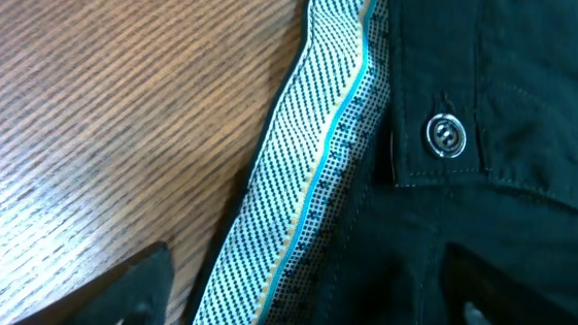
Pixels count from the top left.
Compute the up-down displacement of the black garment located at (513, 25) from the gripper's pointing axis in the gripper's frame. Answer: 56 millimetres up.
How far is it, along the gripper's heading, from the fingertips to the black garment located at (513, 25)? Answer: 61 millimetres.
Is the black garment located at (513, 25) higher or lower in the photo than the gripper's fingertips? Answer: Higher.
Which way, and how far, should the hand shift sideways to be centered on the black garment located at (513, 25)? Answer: 78 millimetres right.
